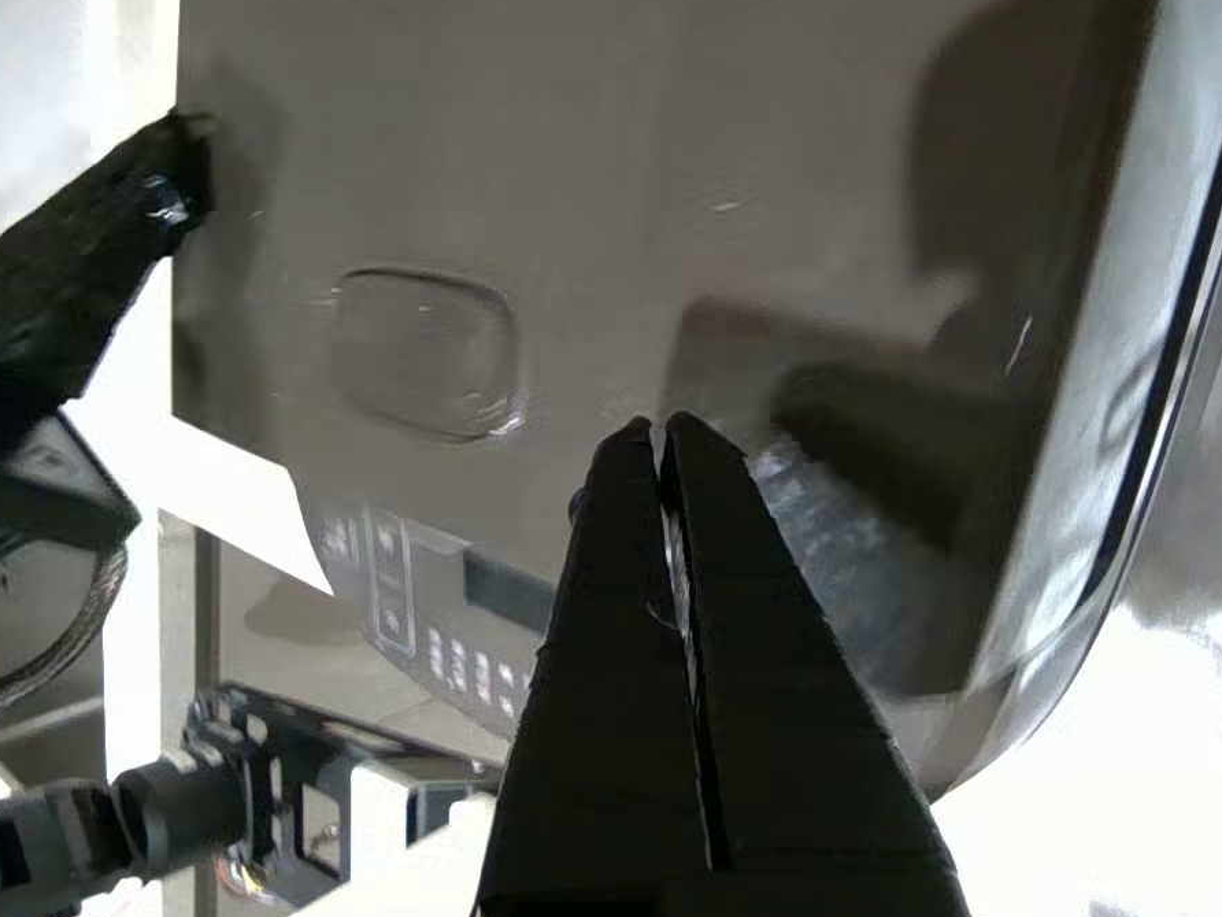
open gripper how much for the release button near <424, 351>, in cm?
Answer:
4.3
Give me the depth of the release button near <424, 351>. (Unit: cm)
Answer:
23.2
